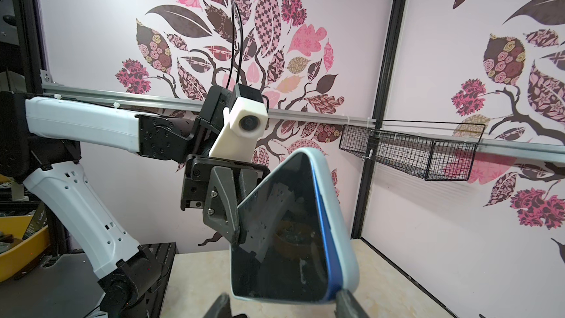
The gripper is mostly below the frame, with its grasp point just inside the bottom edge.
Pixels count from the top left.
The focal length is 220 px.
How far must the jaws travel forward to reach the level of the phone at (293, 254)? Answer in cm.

2.4cm

